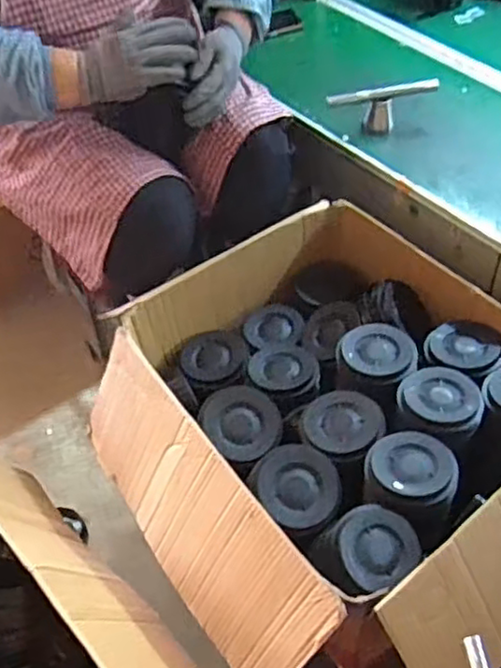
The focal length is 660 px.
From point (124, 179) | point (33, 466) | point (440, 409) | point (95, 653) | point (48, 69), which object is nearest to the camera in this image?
point (95, 653)

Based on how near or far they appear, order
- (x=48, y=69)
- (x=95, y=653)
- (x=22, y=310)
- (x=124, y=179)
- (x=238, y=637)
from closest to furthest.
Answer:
(x=95, y=653), (x=238, y=637), (x=48, y=69), (x=124, y=179), (x=22, y=310)

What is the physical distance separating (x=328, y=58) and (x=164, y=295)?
689mm

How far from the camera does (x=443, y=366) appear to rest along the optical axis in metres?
1.00

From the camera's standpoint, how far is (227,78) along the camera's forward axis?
1.12m

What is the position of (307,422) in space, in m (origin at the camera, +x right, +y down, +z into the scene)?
(0.086, 0.135, 0.949)

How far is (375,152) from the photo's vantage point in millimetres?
1311

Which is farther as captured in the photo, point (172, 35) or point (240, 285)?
point (240, 285)

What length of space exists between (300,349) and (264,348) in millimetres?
65

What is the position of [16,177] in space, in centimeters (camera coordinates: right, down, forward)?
(-39.9, -25.8, 123.6)

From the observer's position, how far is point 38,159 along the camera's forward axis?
3.928 ft

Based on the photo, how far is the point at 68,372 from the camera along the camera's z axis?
6.369 ft

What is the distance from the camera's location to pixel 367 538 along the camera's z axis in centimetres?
79.9

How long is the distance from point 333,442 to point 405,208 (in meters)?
0.52

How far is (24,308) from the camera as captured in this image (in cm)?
211.6

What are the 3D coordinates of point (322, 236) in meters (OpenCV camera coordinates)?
(0.134, -0.164, 1.204)

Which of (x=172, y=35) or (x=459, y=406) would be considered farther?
(x=172, y=35)

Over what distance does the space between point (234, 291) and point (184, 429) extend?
356 mm

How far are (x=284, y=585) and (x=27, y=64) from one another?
0.79m

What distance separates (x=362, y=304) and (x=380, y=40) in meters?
0.72

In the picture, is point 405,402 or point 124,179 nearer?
point 405,402

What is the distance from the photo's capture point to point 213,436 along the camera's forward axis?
3.134 ft

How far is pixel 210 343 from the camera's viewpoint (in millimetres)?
1184
